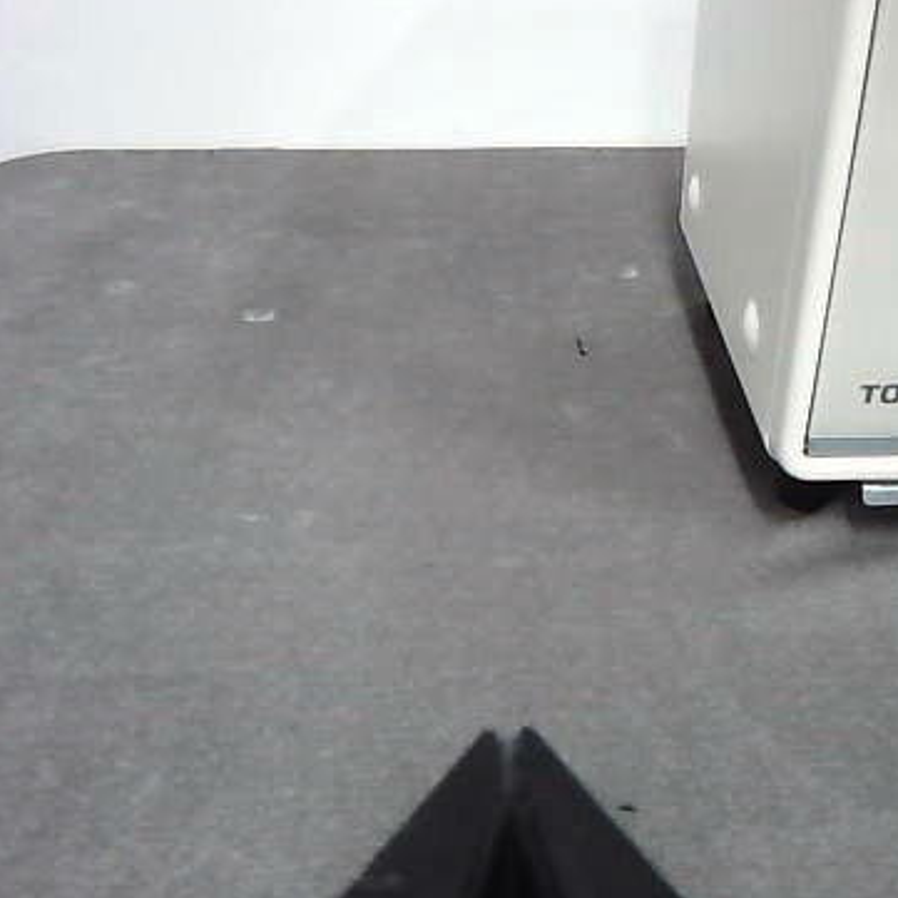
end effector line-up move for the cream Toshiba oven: Right by 0.092 m and up by 0.056 m
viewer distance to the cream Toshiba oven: 0.282 m
